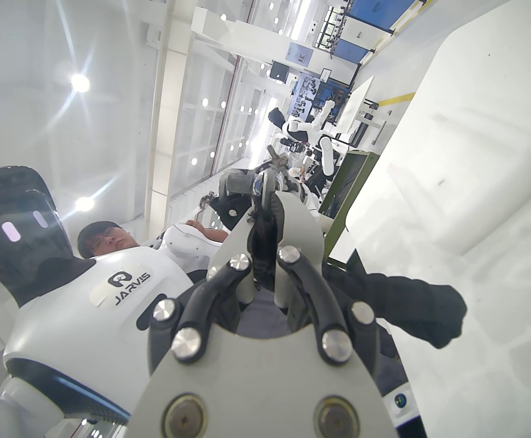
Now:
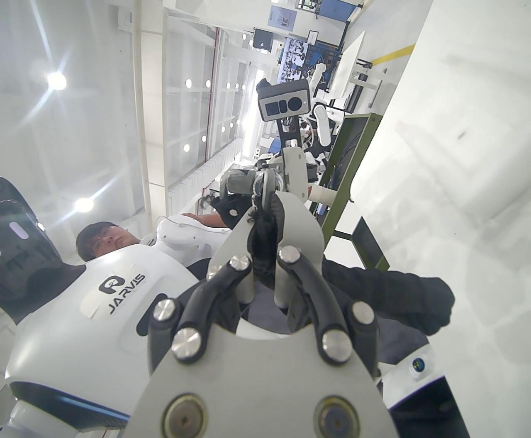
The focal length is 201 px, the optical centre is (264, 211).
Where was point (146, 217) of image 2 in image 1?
[144, 224]
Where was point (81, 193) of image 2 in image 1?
[84, 191]
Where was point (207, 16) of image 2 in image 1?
[230, 44]
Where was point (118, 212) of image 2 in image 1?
[116, 216]
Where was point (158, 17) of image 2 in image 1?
[185, 39]
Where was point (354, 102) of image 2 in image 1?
[358, 137]
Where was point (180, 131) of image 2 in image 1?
[190, 145]
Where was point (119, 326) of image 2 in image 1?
[122, 318]
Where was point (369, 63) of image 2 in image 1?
[375, 104]
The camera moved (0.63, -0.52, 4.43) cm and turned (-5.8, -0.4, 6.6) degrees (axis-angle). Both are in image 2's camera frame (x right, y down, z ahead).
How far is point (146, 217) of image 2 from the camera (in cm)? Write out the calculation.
In image 1: (144, 224)
Lens distortion: small
With the camera's turn undone = (144, 224) rotated by (5.8, 0.4, -6.6) degrees = (148, 217)
Parallax in x = 148 - 146 = 2 px, too small to triangulate
Depth by eye: about 502.8 cm
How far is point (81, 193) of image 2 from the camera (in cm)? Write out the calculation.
In image 1: (84, 191)
Lens distortion: too large to triangulate
Depth by eye: about 343.4 cm
